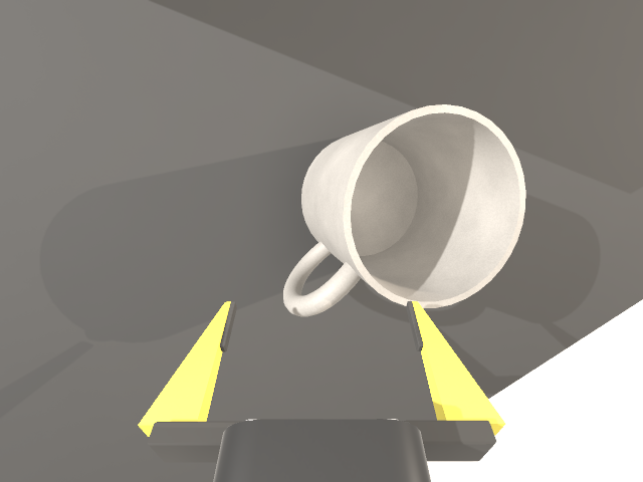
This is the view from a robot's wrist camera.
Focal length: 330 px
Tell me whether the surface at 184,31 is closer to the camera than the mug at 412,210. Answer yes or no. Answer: yes
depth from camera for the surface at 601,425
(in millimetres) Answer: 1276
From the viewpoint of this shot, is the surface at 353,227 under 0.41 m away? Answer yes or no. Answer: yes
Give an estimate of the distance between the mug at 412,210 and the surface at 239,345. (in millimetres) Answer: 149
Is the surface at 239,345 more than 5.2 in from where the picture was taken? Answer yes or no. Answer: yes
